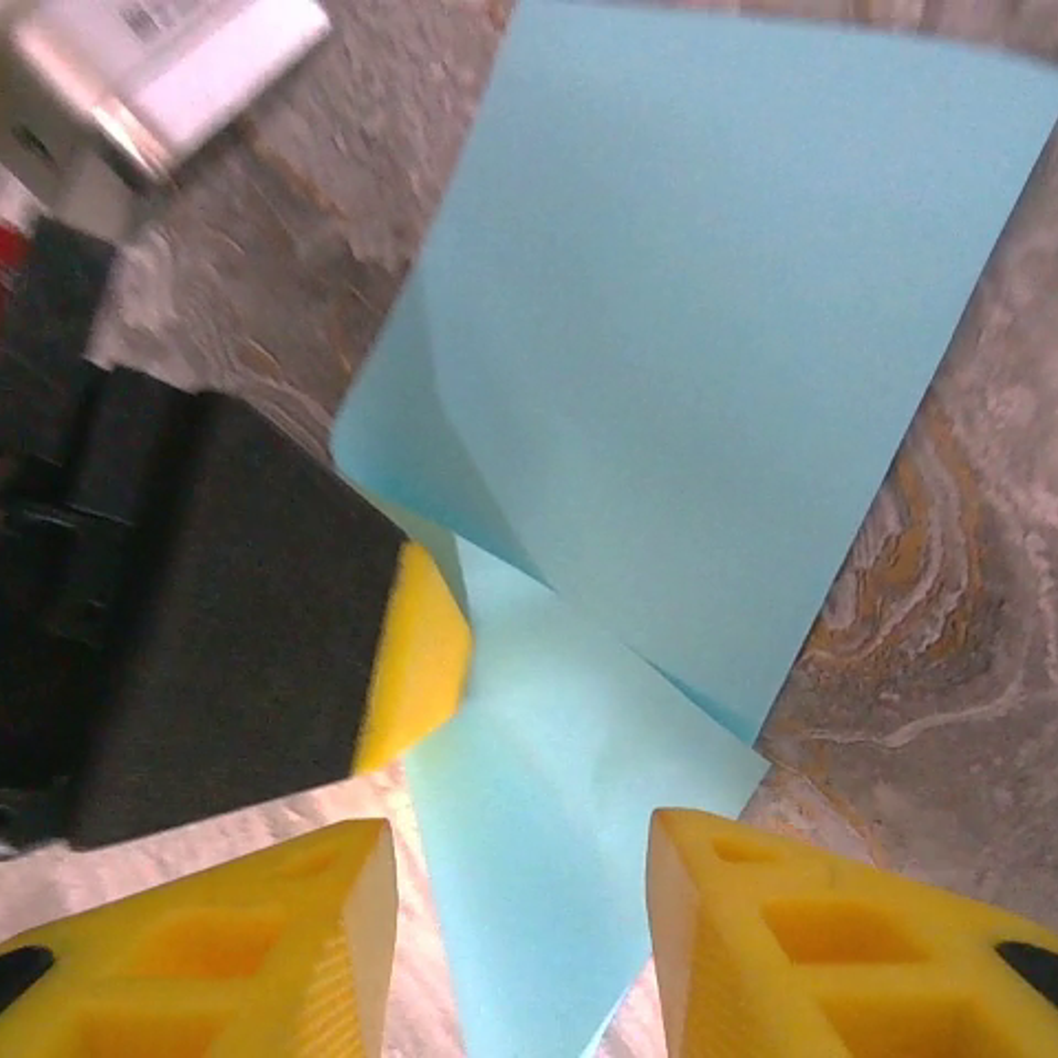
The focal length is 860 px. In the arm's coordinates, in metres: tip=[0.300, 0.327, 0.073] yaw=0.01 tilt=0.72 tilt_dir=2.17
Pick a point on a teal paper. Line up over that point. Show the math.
Teal paper: pixel (538, 792)
Going straight down, the gripper lands at: (668, 784)
Offset right in the image ≈ -0.024 m
Offset up in the image ≈ -0.002 m
Image right, in the arm's axes = (cos(yaw), sin(yaw)) = (cos(0.01), sin(0.01)) = (1.000, 0.010)
Image up, in the arm's axes = (-sin(yaw), cos(yaw)) = (-0.010, 1.000)
Move = offset right × image right + offset up × image up = -0.024 × (1.000, 0.010) + (-0.002) × (-0.010, 1.000) = (-0.024, -0.002) m
New position = tip + move = (0.300, 0.327) + (-0.024, -0.002) = (0.276, 0.325) m
Distance to move = √((-0.024)² + (-0.002)²) = 0.024 m
Lined up before moving (within 0.02 m)? 0.024 ≥ 0.02, so no
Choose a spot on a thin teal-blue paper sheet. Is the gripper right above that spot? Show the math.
Thin teal-blue paper sheet: pixel (646, 375)
Going straight down, the gripper lands at: (668, 784)
Offset right in the image ≈ 0.000 m
Offset up in the image ≈ 0.070 m
Image right, in the arm's axes = (cos(yaw), sin(yaw)) = (cos(0.01), sin(0.01)) = (1.000, 0.010)
Image up, in the arm's axes = (-sin(yaw), cos(yaw)) = (-0.010, 1.000)
Move = offset right × image right + offset up × image up = 0.000 × (1.000, 0.010) + 0.070 × (-0.010, 1.000) = (-0.001, 0.070) m
New position = tip + move = (0.300, 0.327) + (-0.001, 0.070) = (0.299, 0.397) m
Distance to move = √((-0.001)² + 0.070²) = 0.070 m
Lined up (within 0.02 m)? 0.070 ≥ 0.02, so no
